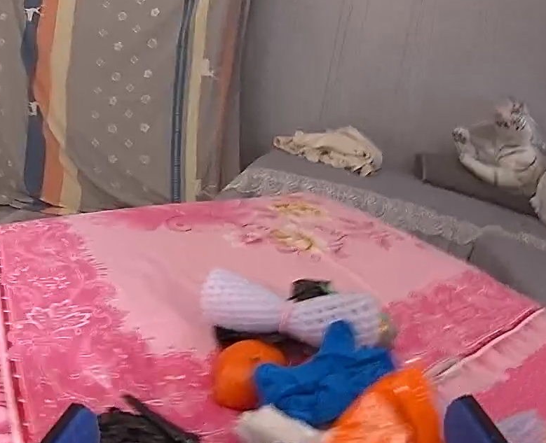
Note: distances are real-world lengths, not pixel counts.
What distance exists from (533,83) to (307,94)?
139.4 centimetres

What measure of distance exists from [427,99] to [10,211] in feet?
7.942

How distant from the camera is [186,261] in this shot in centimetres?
51.3

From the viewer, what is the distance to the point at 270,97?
245.2 cm

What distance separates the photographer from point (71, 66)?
6.637ft

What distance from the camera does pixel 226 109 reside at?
2087 millimetres

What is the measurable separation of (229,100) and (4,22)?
147.4 centimetres

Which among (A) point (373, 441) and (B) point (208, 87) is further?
(B) point (208, 87)

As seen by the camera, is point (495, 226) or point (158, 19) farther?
point (158, 19)

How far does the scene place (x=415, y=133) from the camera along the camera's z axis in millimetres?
2391

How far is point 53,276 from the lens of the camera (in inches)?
16.56

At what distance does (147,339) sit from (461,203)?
183.2 cm

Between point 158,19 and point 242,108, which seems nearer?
point 158,19

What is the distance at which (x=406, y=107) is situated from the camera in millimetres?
2363

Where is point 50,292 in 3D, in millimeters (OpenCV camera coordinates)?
(-225, 66, 392)

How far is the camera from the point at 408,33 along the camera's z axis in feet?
7.360

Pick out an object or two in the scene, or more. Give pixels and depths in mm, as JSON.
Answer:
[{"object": "pink flowered bed cover", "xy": [46, 313], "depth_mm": 356}]

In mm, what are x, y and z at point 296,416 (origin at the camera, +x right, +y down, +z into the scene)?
(15, 116, 240)
